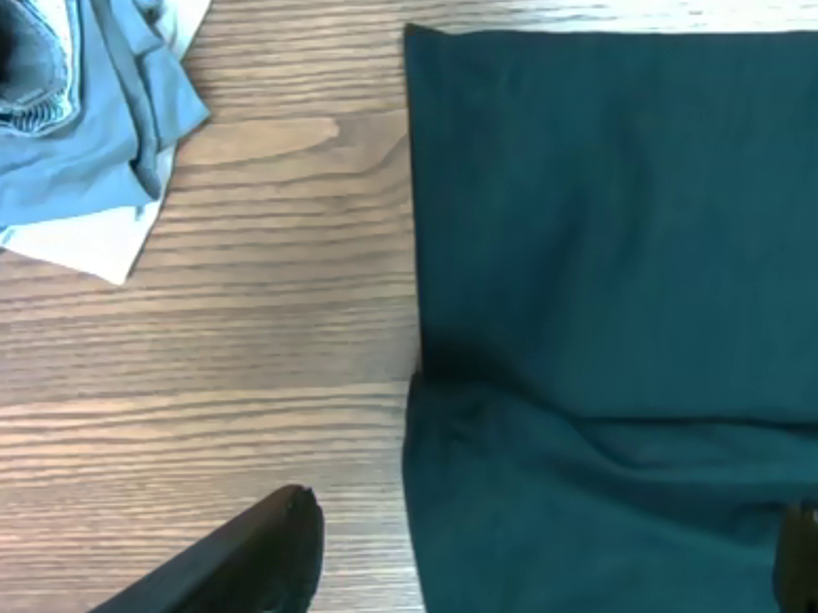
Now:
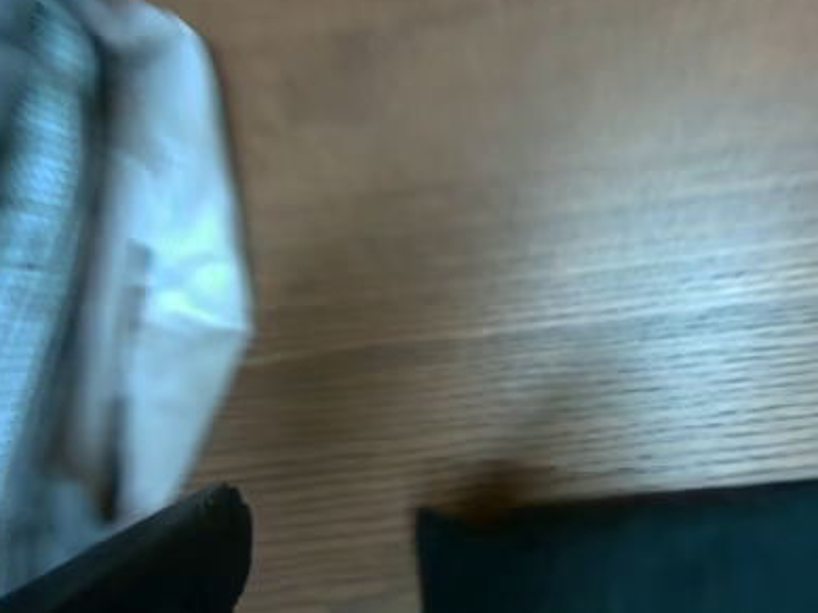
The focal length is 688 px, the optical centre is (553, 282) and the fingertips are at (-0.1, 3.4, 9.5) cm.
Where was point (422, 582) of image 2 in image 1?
[408, 92]
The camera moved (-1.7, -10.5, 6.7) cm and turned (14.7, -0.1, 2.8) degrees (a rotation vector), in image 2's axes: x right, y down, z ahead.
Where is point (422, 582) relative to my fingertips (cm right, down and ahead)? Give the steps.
Match in image 1: (408, 92)
Lens distortion: small
With the camera's turn undone = (408, 92) rotated by (-14.7, 0.1, -2.8) degrees = (410, 280)
Parallax in y = 280 − 582 = -302 px
Pixels from centre = 280 − 282 = -2 px
Depth = (focal length × move down − pixels from centre × move ahead) / parallax = (688 × (-10.5) − (-2) × 6.7) / (-302) = (-7224 − (-13.4)) / (-302) = -7210.6 / (-302) = 23.9 cm
Right of the camera = (x − centre x) × depth / focal length = (422 − 553) × 23.9 / 688 = -4.6 cm
Down from the camera = (y − centre y) × depth / focal length = (582 − 282) × 23.9 / 688 = 10.4 cm
Offset = (right, down, depth) − fingertips = (-4.6, 10.4, 23.9) − (-0.1, 3.4, 9.5) = (-4.5, 7.0, 14.4) cm
If I closed now, would that point be between the fingertips? no
